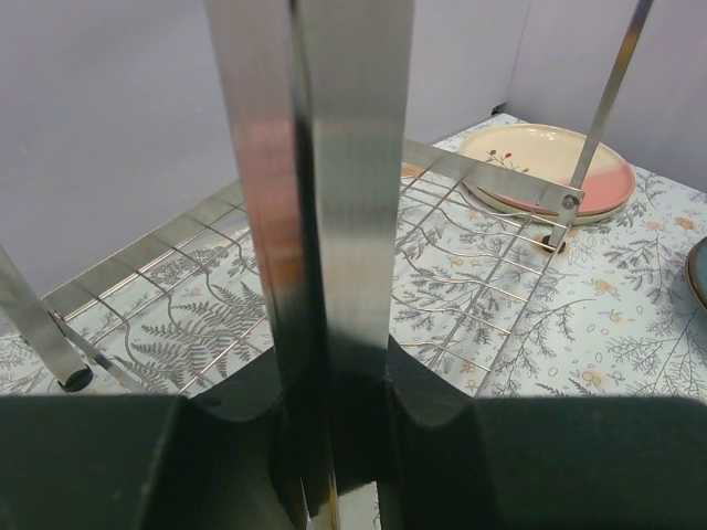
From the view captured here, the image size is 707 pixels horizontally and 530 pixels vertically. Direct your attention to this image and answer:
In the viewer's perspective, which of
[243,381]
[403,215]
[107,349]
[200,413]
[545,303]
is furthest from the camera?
[403,215]

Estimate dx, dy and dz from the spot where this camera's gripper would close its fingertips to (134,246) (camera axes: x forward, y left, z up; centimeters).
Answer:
(19.7, 16.8, 3.6)

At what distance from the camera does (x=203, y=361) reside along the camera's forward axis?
0.355 m

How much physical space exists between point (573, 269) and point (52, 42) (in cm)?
49.4

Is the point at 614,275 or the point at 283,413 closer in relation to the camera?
the point at 283,413

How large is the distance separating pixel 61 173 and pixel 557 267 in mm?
470

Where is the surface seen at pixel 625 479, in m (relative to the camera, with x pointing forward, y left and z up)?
(0.029, -0.019, -0.014)

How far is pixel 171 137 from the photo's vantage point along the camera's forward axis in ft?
1.356

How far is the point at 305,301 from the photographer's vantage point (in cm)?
6.5

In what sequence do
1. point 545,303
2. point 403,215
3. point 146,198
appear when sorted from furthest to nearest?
point 403,215
point 146,198
point 545,303

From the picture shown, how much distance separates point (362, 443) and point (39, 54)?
0.381 meters

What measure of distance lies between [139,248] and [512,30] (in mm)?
623

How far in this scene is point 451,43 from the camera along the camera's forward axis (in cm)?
58.1

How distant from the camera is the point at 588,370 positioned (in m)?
0.347

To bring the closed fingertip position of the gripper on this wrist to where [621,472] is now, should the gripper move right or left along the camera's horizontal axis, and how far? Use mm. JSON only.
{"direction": "right", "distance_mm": 21}

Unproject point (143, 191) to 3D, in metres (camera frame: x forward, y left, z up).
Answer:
(0.421, 0.197, 0.076)

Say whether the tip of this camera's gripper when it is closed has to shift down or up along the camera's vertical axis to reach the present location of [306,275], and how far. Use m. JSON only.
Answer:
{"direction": "up", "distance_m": 0.017}

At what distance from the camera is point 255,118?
51 mm

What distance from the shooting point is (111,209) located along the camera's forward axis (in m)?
0.409

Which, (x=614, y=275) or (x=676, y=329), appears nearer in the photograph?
(x=676, y=329)

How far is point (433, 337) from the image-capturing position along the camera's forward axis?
14.63 inches

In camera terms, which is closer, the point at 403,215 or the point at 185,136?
the point at 185,136

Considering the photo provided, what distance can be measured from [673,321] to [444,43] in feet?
1.400

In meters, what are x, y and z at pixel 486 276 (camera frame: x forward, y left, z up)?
(0.427, -0.140, -0.007)

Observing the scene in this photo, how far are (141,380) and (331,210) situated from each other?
0.338 metres

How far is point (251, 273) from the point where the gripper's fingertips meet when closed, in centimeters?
29.5

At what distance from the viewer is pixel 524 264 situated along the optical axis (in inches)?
17.28
